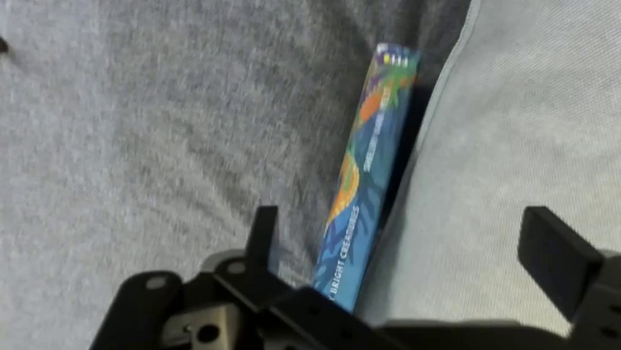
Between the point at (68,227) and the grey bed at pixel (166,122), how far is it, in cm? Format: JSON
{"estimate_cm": 26.7}
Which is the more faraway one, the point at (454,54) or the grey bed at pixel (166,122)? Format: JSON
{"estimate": "grey bed at pixel (166,122)"}
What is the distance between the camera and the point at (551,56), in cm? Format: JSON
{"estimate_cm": 22.2}
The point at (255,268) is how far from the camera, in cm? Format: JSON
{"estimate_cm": 11.6}
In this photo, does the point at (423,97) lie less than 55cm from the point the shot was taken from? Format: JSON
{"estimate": true}
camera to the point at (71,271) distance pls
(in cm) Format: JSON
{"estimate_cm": 70.1}
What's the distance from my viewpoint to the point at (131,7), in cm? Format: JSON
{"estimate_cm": 47.6}
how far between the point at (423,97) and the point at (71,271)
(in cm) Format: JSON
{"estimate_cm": 59.5}
